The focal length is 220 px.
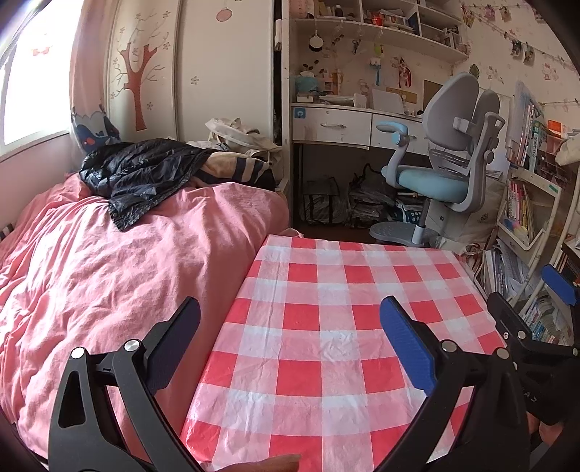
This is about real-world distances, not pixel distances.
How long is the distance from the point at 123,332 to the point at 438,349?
0.33 m

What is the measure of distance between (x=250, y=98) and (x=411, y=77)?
47.93 inches

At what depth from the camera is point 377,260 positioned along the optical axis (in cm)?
46.0

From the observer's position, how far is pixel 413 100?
1.26 meters

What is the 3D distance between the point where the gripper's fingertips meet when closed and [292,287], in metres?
0.27

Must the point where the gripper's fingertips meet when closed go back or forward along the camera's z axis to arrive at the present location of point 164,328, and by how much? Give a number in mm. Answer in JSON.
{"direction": "back", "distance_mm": 51}

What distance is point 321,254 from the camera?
47.9 centimetres

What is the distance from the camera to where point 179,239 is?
16.31 inches

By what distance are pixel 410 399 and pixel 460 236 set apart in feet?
3.05

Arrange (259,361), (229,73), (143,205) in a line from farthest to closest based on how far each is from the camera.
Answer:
(229,73), (143,205), (259,361)

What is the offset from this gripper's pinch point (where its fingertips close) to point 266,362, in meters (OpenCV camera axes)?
(-0.029, 0.131, 0.130)

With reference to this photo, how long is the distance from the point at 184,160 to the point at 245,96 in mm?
577

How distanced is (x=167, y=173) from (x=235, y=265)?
433 millimetres

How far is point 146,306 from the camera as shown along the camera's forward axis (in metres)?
0.26

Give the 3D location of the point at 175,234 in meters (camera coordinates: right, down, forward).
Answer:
(-0.236, -0.004, 0.426)

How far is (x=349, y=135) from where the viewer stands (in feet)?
3.39

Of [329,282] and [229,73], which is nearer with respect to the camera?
[329,282]

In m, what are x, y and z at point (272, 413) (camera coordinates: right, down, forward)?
(-0.018, 0.202, 0.195)

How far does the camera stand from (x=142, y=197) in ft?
1.69

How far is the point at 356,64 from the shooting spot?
1.19 m

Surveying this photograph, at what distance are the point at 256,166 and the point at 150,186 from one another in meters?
0.35

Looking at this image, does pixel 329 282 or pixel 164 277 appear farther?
pixel 329 282

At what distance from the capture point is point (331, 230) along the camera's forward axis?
1.45 metres

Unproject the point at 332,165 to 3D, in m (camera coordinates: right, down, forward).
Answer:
(0.332, -0.532, 1.600)

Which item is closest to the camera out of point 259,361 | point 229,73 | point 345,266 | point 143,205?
point 259,361

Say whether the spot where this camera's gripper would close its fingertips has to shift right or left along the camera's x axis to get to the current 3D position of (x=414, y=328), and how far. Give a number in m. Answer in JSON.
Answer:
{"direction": "right", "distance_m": 0.055}

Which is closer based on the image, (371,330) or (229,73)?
(371,330)
